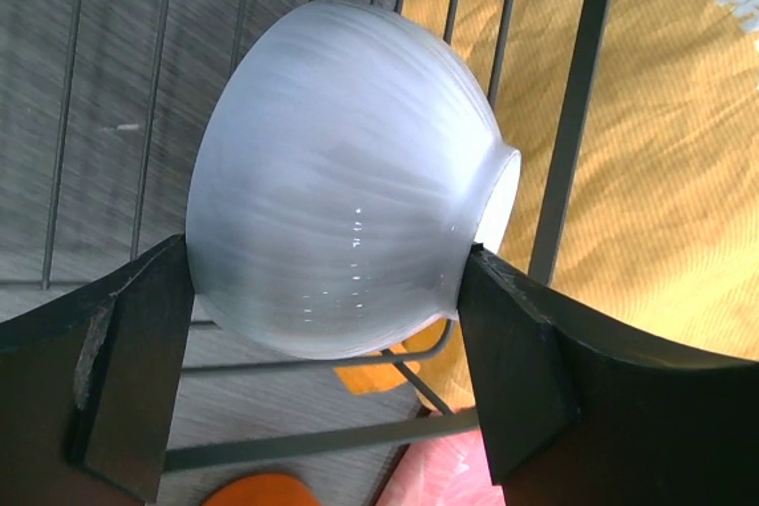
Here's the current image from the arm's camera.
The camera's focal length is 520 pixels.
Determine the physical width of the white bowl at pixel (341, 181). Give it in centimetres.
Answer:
about 9.0 centimetres
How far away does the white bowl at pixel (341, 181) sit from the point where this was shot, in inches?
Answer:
about 4.7 inches
